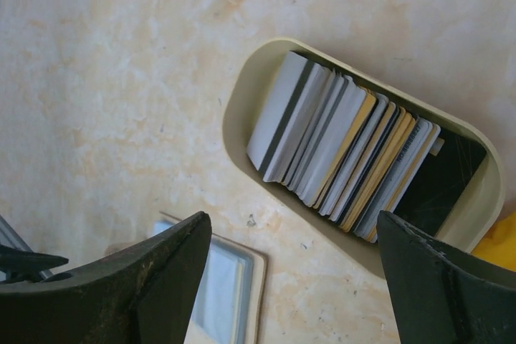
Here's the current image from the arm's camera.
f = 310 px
How much do the fingers need to go left or right to get in line with the holder near x=228, y=287? In meters, please.
Answer: Left: 0.064 m.
How far away from the fingertips is the credit cards near x=357, y=165? In meters, please.
Answer: Approximately 0.067 m.
How far is the oval beige dish near x=241, y=107 from where the fingertips are? In meters, please.
Answer: Approximately 0.125 m.
If the hand keeps moving straight where it points, how far until the fingertips are level with the holder near x=228, y=287? In meters, please.
Answer: Approximately 0.025 m.
